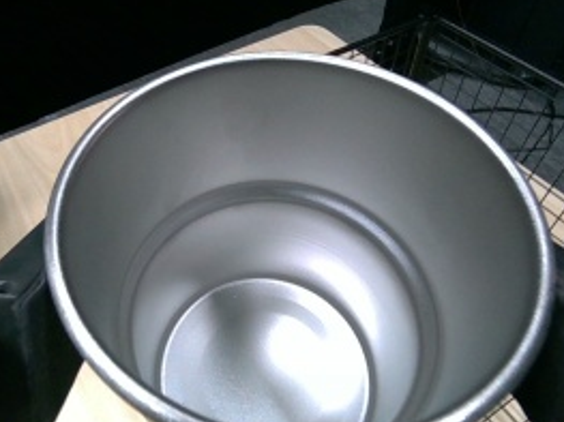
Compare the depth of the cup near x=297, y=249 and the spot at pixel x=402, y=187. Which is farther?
The cup near x=297, y=249 is further away.
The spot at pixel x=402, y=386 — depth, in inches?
The depth is 3.8 inches.
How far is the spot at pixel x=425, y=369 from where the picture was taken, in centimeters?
9.1 centimeters or so.
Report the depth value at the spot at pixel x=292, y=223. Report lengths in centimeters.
That's 11.2 centimeters.
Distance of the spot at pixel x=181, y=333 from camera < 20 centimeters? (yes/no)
Yes
